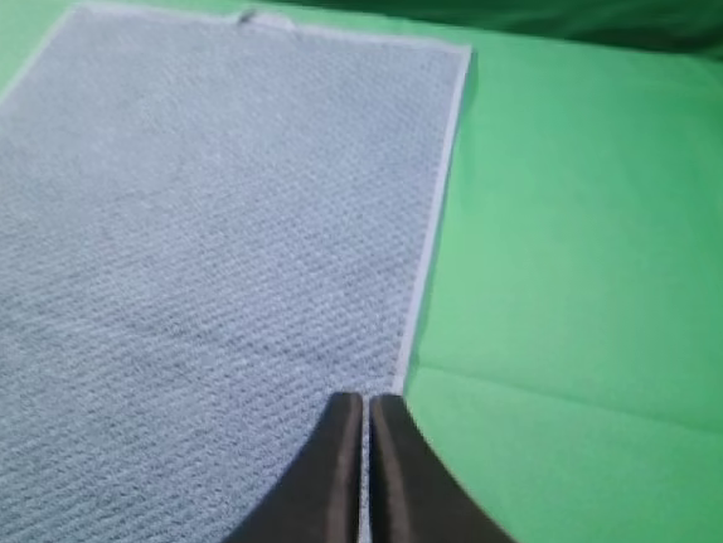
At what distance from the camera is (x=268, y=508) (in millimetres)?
79

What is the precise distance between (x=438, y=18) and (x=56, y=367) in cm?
47.8

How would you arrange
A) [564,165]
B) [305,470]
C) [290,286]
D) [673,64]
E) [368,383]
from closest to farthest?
[305,470] → [368,383] → [290,286] → [564,165] → [673,64]

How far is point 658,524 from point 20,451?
1.204 ft

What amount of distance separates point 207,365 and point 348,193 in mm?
170

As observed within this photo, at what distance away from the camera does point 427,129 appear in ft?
1.697

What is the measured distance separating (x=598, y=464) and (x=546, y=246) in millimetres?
154

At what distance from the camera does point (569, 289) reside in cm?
42.6

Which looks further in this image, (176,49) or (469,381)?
(176,49)

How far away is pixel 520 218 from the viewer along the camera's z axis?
462 millimetres

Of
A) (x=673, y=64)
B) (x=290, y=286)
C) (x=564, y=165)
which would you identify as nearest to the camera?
(x=290, y=286)

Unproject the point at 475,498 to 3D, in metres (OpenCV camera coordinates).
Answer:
(0.064, 0.128, 0.354)

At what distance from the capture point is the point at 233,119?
20.95 inches

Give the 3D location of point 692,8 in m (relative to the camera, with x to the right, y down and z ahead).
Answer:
(0.296, -0.236, 0.554)

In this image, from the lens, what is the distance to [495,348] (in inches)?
15.88

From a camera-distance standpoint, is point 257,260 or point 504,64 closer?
point 257,260

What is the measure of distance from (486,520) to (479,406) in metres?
0.315

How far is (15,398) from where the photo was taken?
1.296ft

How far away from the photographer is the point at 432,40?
583mm

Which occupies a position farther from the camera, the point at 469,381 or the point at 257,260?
the point at 257,260

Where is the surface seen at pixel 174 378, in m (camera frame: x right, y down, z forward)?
(-0.119, 0.068, 0.397)

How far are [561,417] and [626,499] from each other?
54mm

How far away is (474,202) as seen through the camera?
472 millimetres
